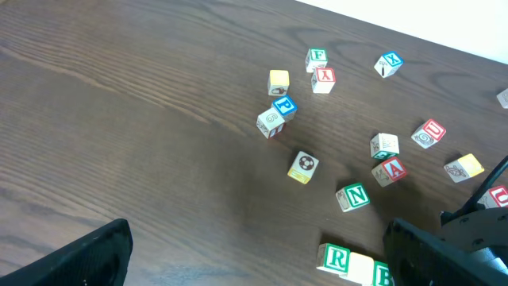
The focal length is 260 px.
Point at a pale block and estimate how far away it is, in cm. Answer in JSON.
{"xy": [390, 62], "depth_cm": 45.6}
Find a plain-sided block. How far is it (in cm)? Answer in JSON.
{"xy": [304, 166], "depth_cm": 35.4}
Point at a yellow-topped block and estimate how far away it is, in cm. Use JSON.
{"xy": [468, 161], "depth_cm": 38.0}
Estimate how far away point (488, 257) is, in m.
0.151
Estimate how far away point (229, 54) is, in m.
0.470
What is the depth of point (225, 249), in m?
0.328
